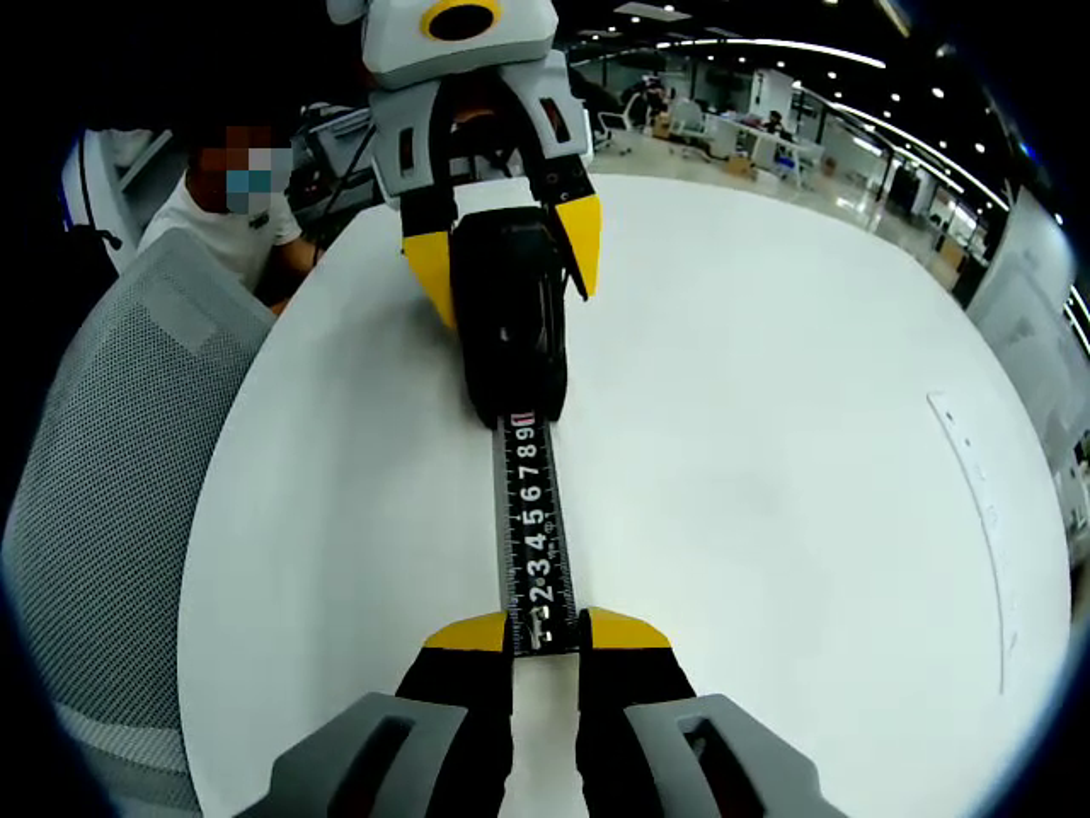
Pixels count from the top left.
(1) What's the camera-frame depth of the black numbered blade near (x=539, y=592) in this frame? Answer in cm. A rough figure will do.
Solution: It's 12 centimetres away.
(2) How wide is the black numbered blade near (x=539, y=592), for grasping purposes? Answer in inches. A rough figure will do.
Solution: roughly 1 inch
